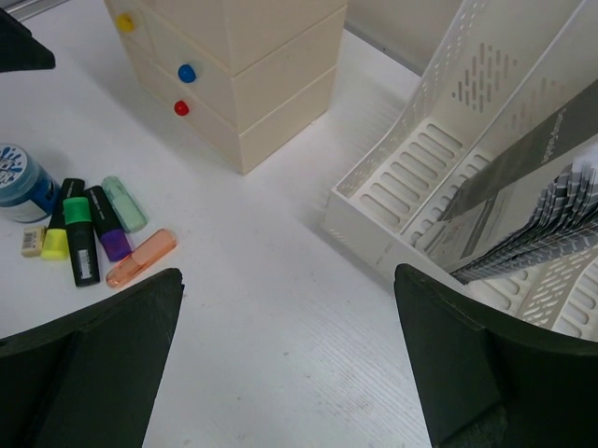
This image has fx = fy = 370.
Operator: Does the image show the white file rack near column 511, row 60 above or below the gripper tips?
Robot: Above
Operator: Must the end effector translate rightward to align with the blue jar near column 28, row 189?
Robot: No
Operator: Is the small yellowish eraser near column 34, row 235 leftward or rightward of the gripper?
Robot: left
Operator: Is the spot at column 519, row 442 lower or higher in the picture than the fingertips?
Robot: Lower
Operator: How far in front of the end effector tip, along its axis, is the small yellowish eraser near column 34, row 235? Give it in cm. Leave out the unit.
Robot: 18
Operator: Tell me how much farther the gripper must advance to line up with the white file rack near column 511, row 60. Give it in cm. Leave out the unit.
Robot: 33
